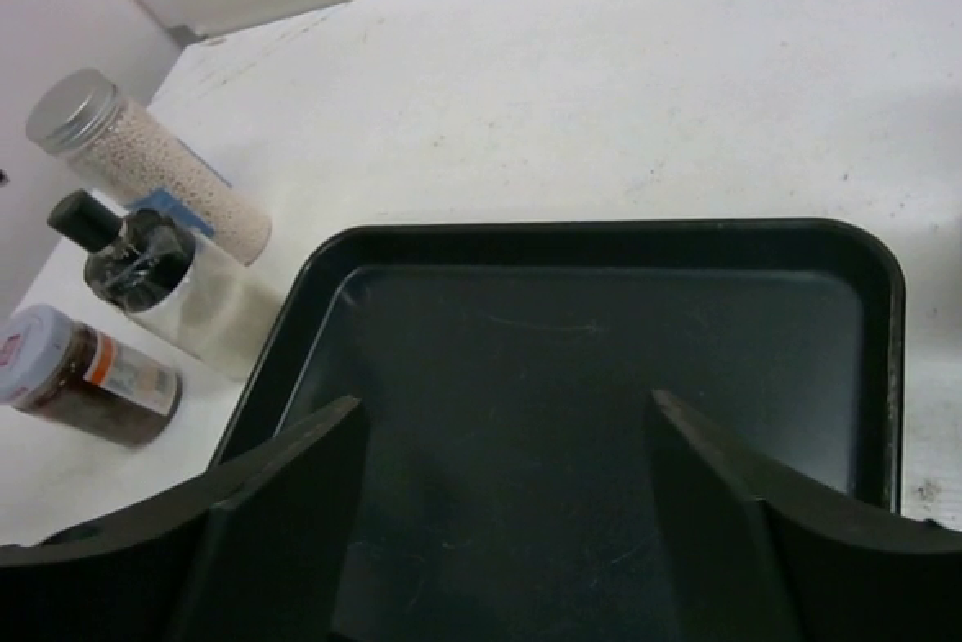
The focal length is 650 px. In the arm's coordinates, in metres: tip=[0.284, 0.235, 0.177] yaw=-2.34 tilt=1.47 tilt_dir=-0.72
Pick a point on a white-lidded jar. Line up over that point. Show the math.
White-lidded jar: at (89, 379)
Going straight down, the gripper lands at: (663, 562)
Offset right in the image ≈ -0.315 m
Offset up in the image ≈ 0.120 m
Image right, in the arm's axes = (cos(yaw), sin(yaw)) = (cos(-2.34), sin(-2.34)) = (-0.696, -0.718)
Image up, in the arm's axes = (-sin(yaw), cos(yaw)) = (0.718, -0.696)
Move = offset right · image right + offset up · image up = -0.315 · (-0.696, -0.718) + 0.120 · (0.718, -0.696) = (0.305, 0.143) m
New position = tip + move = (0.284, 0.235) + (0.305, 0.143) = (0.589, 0.378) m
Length of the move = √(0.305² + 0.143²) = 0.337 m
Lined up already (within 0.02 m)? 0.337 ≥ 0.02, so no
